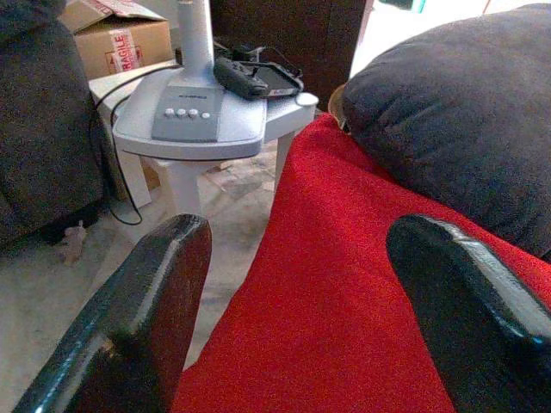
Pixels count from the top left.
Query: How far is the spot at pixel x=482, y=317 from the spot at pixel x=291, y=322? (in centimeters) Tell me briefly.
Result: Looks like 30.1 cm.
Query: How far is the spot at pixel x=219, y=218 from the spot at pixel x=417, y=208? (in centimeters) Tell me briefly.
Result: Looks like 68.4 cm.
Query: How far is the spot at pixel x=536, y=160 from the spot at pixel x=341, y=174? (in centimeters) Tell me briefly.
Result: Looks like 15.6 cm.
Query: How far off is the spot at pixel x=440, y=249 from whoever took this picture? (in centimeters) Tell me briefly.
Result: It's 7.8 cm away.
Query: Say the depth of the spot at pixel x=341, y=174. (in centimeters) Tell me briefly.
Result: Estimated at 34.0 cm.
